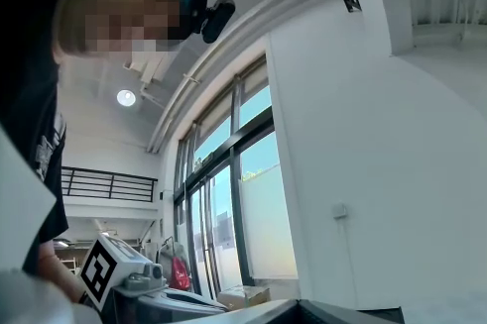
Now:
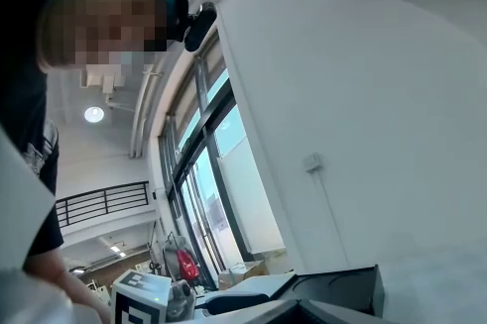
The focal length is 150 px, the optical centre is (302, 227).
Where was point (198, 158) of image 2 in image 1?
[218, 173]
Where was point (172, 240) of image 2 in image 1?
[169, 245]
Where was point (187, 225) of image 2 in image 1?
[189, 234]
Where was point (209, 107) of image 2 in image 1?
[243, 129]
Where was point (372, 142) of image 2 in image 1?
[393, 204]
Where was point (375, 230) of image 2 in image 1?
[385, 276]
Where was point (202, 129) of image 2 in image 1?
[230, 148]
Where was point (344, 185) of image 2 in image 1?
[365, 235]
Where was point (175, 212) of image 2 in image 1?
[177, 218]
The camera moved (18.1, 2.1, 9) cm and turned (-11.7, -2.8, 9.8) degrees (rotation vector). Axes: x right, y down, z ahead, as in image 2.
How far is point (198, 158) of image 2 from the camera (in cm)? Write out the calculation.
In image 1: (218, 173)
Lens distortion: too large to triangulate
Estimated depth ≈ 184.0 cm
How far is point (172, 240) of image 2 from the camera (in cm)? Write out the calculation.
In image 1: (169, 245)
Lens distortion: too large to triangulate
Estimated depth ≈ 221.0 cm
